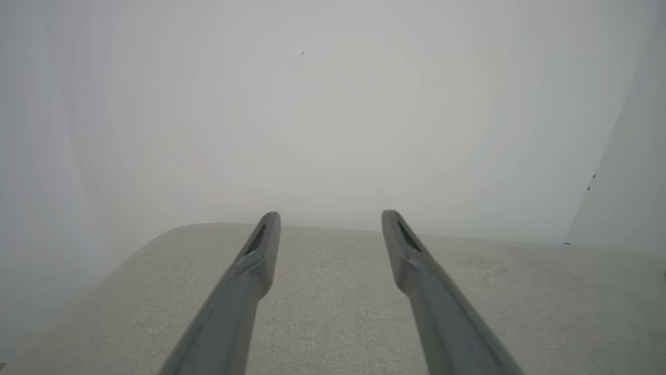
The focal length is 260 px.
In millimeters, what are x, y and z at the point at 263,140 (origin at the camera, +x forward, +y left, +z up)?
(605, 163, 88)

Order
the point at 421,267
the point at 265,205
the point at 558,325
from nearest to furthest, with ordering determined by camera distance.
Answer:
the point at 421,267
the point at 558,325
the point at 265,205

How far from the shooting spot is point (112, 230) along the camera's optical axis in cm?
69.7

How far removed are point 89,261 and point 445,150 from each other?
1053mm

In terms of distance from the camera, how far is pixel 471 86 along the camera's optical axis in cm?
56.6

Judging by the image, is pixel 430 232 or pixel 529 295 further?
pixel 430 232

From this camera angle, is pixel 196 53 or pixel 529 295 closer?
pixel 529 295

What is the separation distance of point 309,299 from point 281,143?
15.22 inches

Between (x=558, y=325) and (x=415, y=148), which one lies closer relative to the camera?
(x=558, y=325)

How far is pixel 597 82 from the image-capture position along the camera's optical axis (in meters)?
0.56

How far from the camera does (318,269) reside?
0.37 meters

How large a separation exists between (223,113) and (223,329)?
0.60 metres

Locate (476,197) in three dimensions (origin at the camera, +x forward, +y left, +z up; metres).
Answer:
(0.667, -0.379, -0.050)

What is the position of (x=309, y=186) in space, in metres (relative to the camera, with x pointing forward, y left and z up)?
(0.646, 0.058, -0.020)

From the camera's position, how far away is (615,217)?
678mm

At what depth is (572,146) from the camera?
2.038 ft

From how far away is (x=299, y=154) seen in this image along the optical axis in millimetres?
618

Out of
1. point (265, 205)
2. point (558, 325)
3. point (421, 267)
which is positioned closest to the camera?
point (421, 267)

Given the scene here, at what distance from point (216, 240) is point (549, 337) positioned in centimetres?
48.5

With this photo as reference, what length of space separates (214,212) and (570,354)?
70.2 cm

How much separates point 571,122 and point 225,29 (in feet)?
2.69

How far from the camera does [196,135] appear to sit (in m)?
0.60

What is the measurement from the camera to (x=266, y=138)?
60.3 cm
